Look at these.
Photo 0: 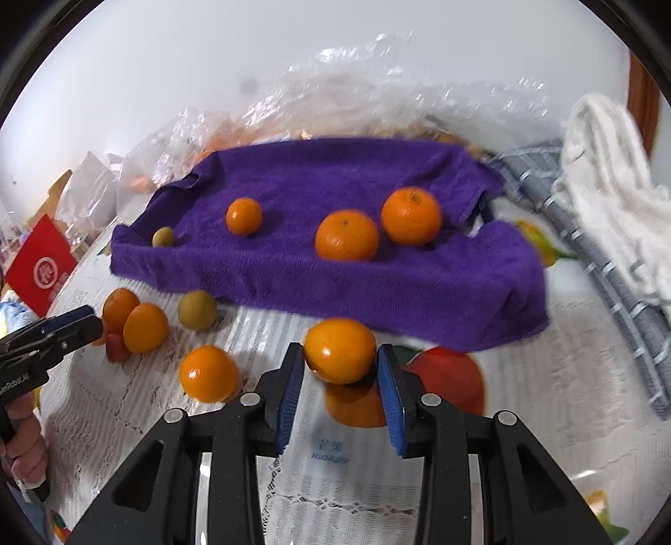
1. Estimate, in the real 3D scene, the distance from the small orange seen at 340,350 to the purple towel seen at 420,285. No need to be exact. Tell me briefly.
Straight line: 0.05m.
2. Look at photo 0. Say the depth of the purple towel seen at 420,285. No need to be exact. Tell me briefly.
Depth: 0.12m.
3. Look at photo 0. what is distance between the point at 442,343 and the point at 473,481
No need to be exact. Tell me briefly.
Somewhere around 0.08m.
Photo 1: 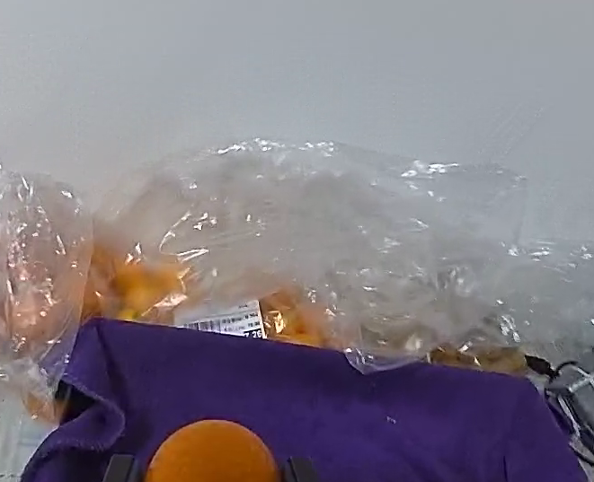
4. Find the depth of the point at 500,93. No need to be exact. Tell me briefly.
Approximately 0.42m.
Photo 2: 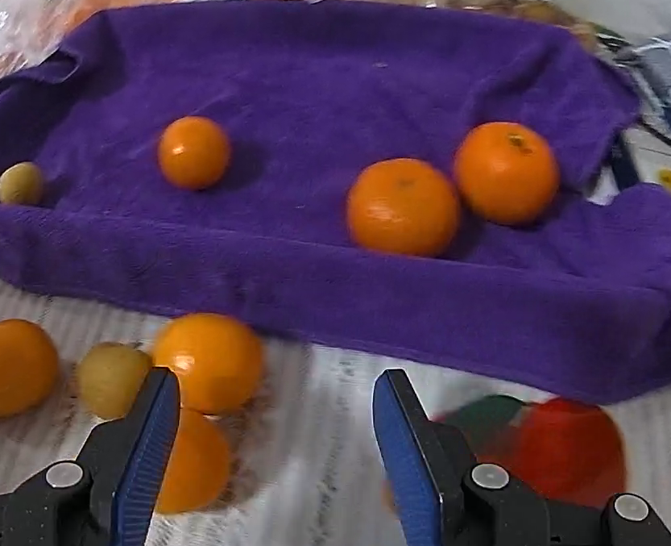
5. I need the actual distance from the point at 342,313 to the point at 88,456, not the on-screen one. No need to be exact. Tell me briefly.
It comes to 0.10m.
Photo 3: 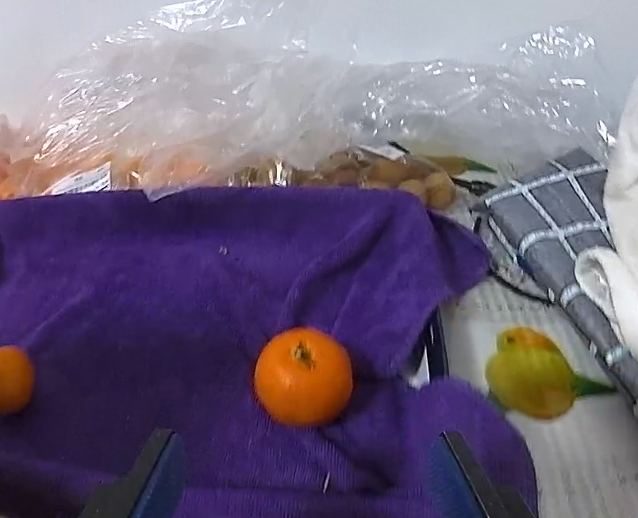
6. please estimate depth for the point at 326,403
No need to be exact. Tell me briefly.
Its depth is about 0.19m.
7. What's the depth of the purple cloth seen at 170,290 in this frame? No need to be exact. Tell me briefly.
0.28m, roughly.
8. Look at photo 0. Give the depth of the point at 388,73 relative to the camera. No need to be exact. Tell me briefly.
Roughly 0.24m from the viewpoint.
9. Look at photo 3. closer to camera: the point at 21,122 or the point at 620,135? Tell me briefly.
Going with the point at 620,135.
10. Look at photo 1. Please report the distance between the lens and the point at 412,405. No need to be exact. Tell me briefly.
The point at 412,405 sits about 0.36m away.
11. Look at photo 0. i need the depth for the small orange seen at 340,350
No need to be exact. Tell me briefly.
Roughly 0.11m.
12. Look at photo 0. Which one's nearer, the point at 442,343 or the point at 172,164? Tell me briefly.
The point at 442,343 sits closer.
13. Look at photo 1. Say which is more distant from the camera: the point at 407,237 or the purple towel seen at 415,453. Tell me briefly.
The point at 407,237 is the more distant one.
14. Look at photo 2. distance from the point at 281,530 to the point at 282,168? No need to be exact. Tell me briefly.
Close to 0.15m.
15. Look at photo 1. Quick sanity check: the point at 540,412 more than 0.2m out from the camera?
yes
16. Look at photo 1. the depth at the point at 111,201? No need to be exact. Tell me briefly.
Roughly 0.38m.
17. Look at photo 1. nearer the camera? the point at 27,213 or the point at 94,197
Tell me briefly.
the point at 27,213
